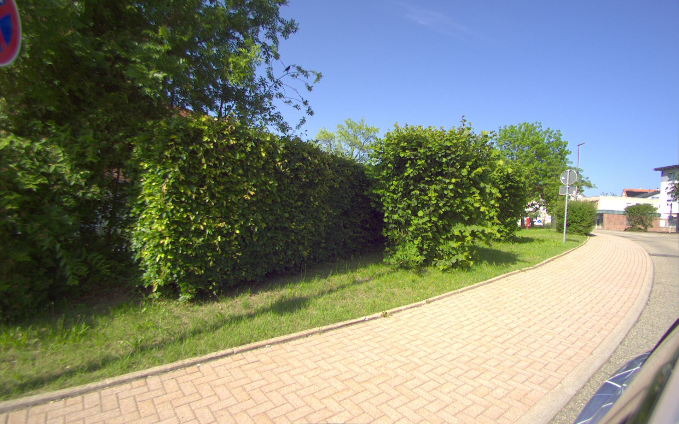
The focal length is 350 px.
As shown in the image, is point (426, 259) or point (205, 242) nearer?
point (205, 242)

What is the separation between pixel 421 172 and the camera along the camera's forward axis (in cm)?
715

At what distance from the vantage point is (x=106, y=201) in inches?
214

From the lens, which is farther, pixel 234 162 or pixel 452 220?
pixel 452 220

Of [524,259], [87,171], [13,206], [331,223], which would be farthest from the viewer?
[524,259]

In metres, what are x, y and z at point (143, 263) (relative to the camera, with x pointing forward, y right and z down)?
(4.52, -2.46, 0.69)

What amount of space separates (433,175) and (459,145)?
0.76 m

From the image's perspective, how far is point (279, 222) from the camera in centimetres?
559

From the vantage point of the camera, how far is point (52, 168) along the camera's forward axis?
421 centimetres

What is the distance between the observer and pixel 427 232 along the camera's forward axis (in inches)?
278

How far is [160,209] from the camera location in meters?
4.25

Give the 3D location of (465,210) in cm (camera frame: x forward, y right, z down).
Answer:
(731, 272, 4)

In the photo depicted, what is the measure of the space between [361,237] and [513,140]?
110 feet

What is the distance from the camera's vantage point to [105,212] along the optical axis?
16.8 ft

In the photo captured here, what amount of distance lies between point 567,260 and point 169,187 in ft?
34.7

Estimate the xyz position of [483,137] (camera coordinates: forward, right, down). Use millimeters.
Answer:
(6976, 2946, -1342)

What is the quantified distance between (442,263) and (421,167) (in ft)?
6.30

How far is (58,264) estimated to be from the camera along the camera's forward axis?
4.29m

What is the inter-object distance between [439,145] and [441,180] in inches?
27.3

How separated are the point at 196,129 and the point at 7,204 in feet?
6.83

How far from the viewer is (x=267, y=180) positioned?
5233 mm

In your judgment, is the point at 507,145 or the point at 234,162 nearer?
the point at 234,162

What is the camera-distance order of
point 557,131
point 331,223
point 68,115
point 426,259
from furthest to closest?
point 557,131
point 426,259
point 331,223
point 68,115
